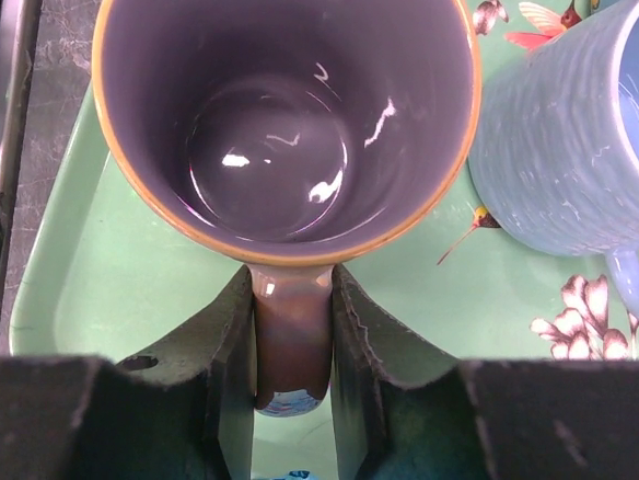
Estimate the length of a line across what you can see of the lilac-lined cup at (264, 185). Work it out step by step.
Real size ≈ 6.8 cm
Edge pixels: (131, 185), (450, 185)
Size in the image = 450 - 131 = 319 px
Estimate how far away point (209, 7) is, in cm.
12.6
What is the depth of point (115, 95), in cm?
10.4
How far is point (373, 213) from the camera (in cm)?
13.5
